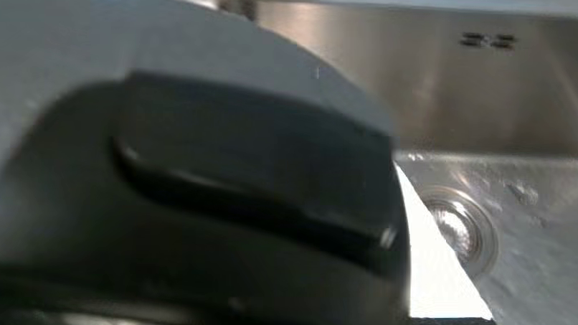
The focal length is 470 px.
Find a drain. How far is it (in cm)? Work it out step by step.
Position in the image: (463, 222)
Endpoints: (440, 187), (489, 266)
Apparent size = √((489 − 440)² + (266 − 187)²) = 93 px
Physical size ≈ 10.4 cm
Distance = focal length × physical size ÷ apparent size = 470 × 10.4 ÷ 93 = 52.6 cm
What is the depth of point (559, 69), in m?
0.448
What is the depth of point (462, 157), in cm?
56.7
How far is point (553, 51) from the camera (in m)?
0.429
